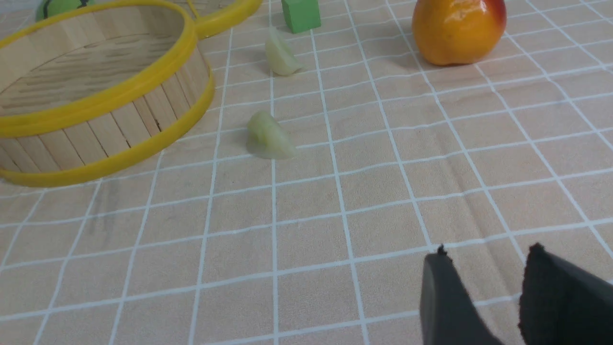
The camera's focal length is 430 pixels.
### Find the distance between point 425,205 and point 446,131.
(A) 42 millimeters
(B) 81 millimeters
B

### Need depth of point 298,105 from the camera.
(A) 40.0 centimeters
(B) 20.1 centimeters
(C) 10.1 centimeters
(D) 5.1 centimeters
A

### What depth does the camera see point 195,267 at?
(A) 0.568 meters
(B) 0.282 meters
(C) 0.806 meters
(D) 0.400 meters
B

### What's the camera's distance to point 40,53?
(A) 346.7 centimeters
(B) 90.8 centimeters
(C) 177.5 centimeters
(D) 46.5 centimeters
D

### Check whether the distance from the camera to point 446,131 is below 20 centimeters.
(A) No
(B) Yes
A

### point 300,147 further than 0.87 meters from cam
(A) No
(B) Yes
A

